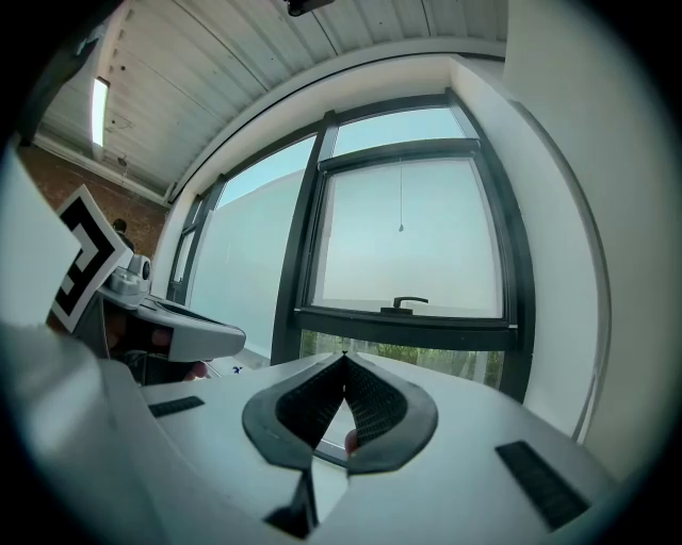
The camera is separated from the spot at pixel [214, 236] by 135.4cm.
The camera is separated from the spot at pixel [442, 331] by 45.8cm.
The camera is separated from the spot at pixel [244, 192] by 133.8cm.
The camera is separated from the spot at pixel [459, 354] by 48.6cm.
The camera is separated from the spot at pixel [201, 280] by 130.7cm.
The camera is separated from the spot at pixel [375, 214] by 72.3cm.
